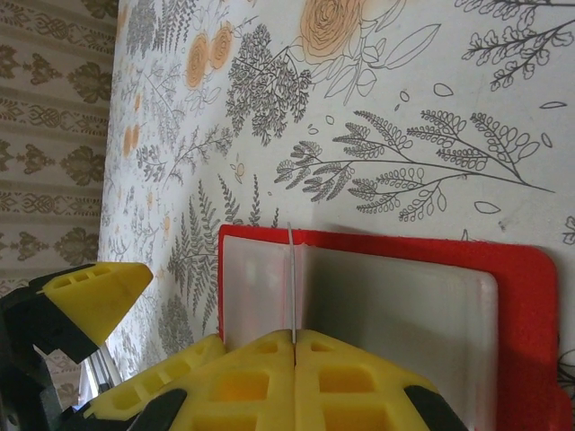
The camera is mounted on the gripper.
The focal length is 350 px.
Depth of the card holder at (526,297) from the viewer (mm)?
77 millimetres
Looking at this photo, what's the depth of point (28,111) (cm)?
54.5 centimetres
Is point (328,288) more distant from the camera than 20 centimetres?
nope
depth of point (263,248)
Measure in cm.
15.4 centimetres
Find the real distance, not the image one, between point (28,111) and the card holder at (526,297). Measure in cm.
68.4 centimetres
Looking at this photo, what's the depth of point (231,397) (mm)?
73 millimetres
